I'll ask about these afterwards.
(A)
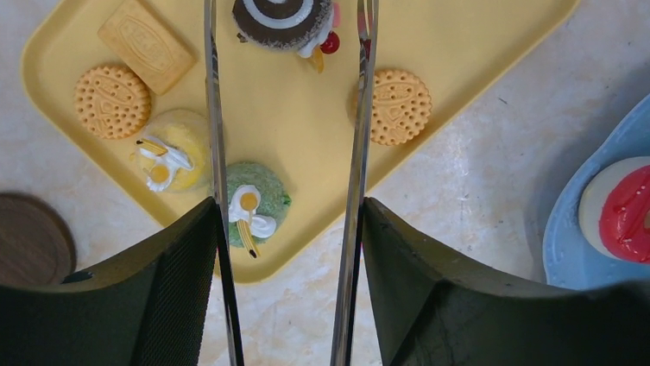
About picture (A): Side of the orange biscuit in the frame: left.
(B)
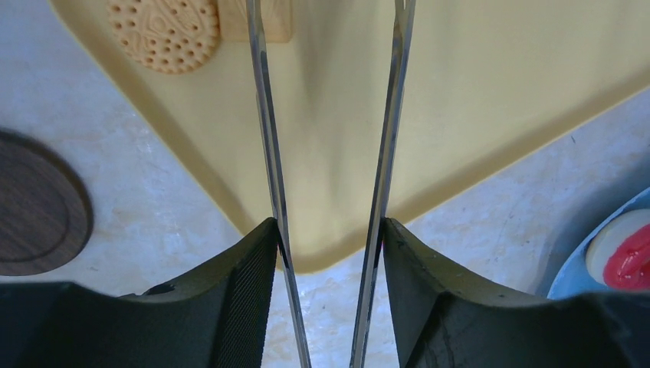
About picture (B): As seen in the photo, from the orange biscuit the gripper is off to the right.
